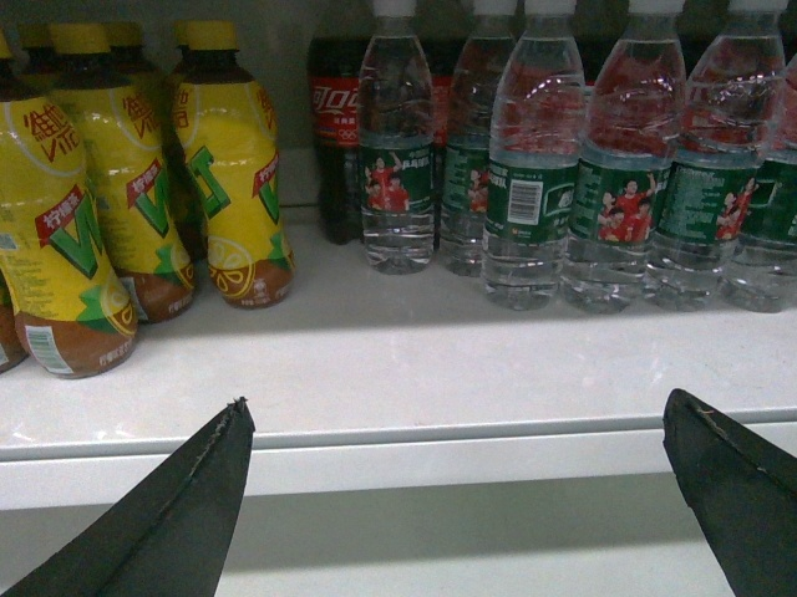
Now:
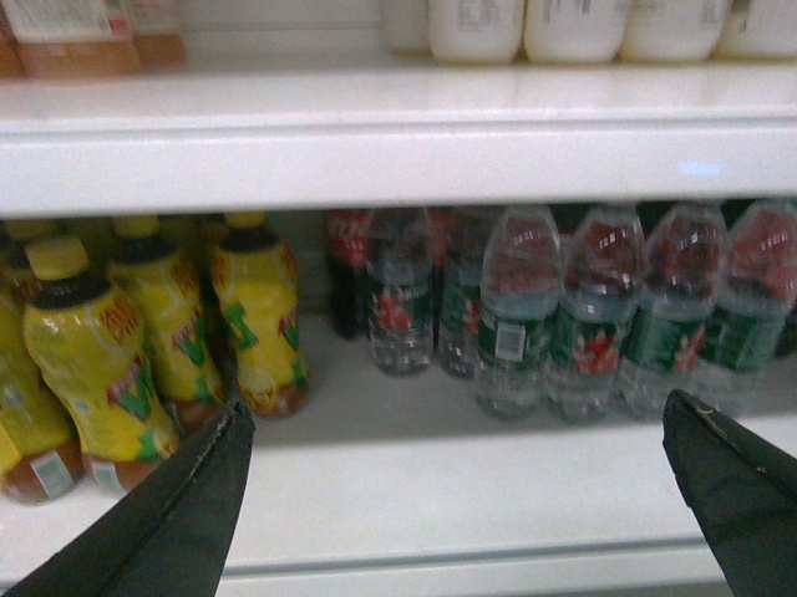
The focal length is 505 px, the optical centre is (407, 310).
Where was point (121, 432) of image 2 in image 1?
[58, 284]
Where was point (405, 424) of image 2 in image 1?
[402, 314]
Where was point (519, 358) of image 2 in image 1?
[535, 222]
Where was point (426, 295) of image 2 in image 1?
[426, 168]
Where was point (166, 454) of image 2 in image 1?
[118, 326]
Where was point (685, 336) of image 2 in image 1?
[730, 194]
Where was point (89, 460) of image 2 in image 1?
[21, 324]
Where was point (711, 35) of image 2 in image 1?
out of view
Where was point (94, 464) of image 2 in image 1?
[26, 327]
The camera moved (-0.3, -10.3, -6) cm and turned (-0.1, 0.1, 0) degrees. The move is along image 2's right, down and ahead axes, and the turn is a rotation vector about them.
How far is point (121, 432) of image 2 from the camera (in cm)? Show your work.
Match in image 1: (58, 284)
Lens distortion: small
With the camera's turn undone = (58, 284) rotated by (0.1, -0.1, 0) degrees = (57, 283)
Parallax in y = 283 - 432 = -149 px
Pixels from centre = 283 - 310 = -27 px
Depth = (focal length · move down - pixels from centre · move ahead) / parallax = (505 · (-10.3) - (-27) · (-6)) / (-149) = (-5201.5 - 162) / (-149) = -5363.5 / (-149) = 36.0 cm
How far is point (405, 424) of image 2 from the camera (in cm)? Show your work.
Match in image 1: (402, 314)
Lens distortion: small
With the camera's turn undone = (402, 314) rotated by (0.1, -0.1, 0) degrees = (401, 313)
Parallax in y = 313 - 424 = -111 px
Pixels from centre = 313 - 310 = 3 px
Depth = (focal length · move down - pixels from centre · move ahead) / parallax = (505 · (-10.3) - 3 · (-6)) / (-111) = (-5201.5 - (-18)) / (-111) = -5183.5 / (-111) = 46.7 cm
